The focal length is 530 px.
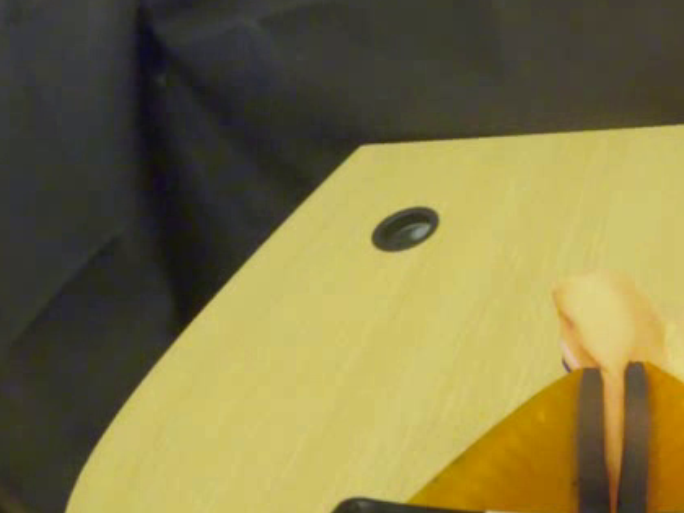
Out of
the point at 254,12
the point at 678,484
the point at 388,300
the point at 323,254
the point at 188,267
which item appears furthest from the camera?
the point at 188,267

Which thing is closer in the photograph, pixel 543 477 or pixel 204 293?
pixel 543 477

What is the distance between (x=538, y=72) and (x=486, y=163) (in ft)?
0.395

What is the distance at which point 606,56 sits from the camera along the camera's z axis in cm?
38.2

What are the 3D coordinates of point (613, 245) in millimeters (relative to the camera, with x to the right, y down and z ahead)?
(163, -5, 286)

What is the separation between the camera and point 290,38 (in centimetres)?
61.4

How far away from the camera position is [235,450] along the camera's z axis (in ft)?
0.978

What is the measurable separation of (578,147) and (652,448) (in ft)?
1.195

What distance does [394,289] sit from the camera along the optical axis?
355mm

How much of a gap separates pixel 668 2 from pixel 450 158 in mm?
256

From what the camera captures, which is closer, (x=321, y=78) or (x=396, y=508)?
(x=396, y=508)

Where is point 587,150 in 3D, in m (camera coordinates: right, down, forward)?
(0.198, -0.097, 0.380)

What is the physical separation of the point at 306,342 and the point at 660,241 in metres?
0.241

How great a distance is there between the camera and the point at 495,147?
0.452 meters

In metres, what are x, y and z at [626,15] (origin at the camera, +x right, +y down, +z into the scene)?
(0.226, -0.232, 0.344)

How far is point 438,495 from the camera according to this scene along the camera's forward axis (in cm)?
9.4

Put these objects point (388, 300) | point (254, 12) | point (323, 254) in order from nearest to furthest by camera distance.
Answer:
point (388, 300) < point (323, 254) < point (254, 12)

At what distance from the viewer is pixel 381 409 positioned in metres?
0.277

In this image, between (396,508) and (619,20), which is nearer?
(396,508)

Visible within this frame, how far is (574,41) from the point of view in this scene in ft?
1.289

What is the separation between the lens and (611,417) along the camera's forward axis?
0.352ft

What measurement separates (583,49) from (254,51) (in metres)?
0.451

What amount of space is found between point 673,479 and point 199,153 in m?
0.915
